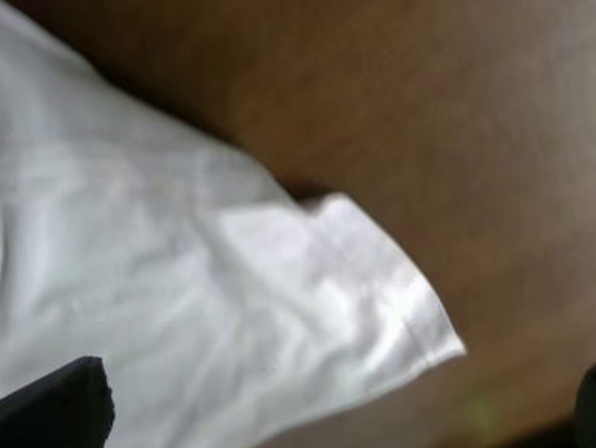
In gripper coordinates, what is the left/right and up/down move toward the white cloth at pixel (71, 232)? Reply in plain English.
Go 111 millimeters to the left and 24 millimeters down.
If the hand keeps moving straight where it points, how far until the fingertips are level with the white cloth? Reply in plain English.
106 millimeters more.
